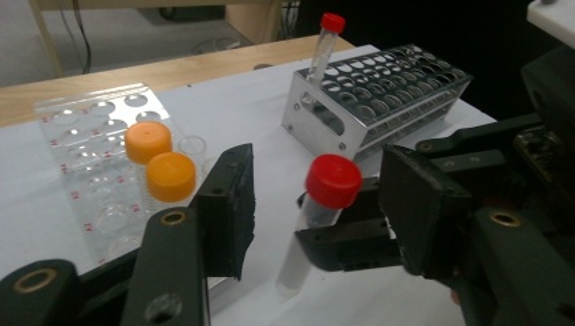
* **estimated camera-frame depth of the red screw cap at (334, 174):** 11.3 cm
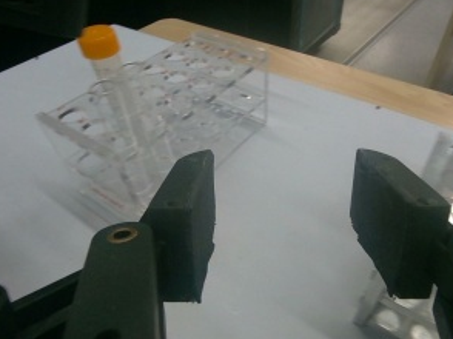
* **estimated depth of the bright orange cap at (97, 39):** 17.9 cm
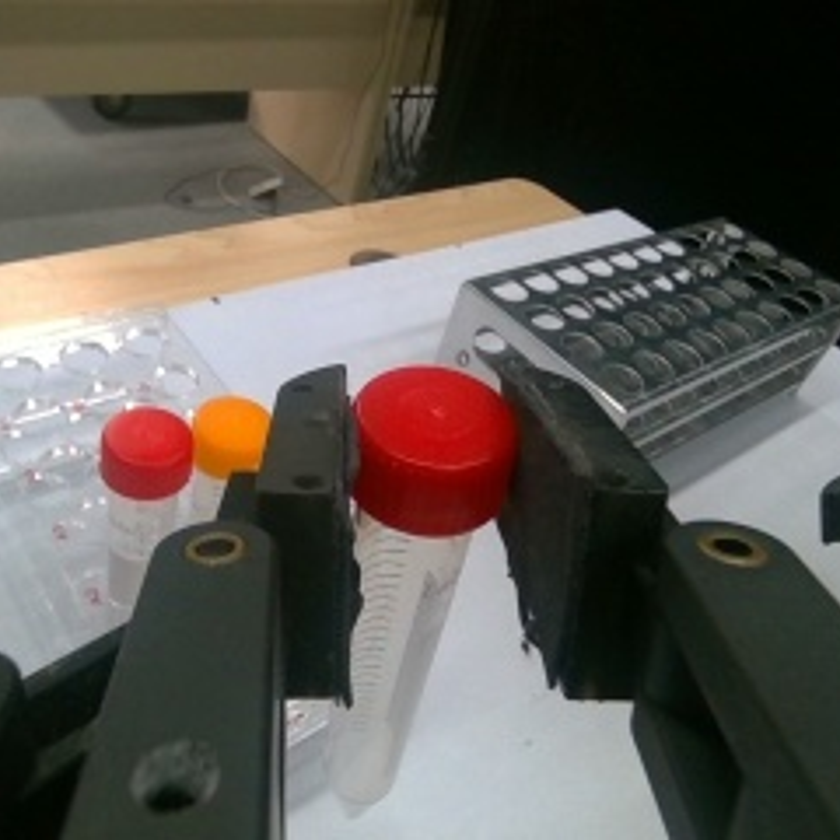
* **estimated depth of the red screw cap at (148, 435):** 17.2 cm
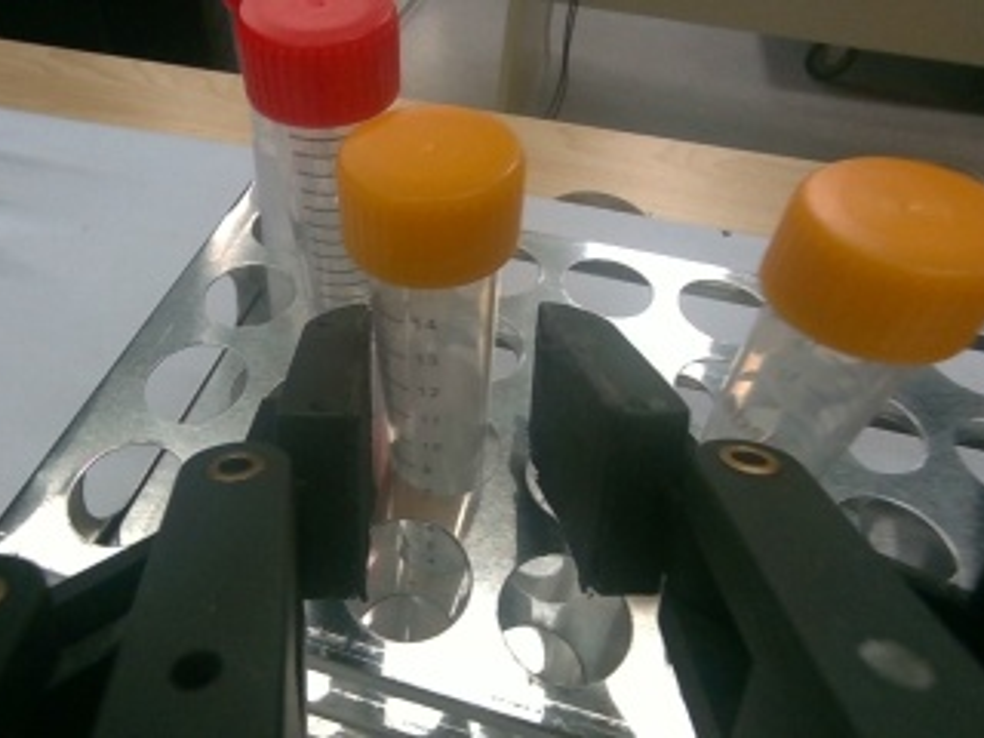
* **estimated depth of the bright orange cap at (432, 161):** 7.1 cm
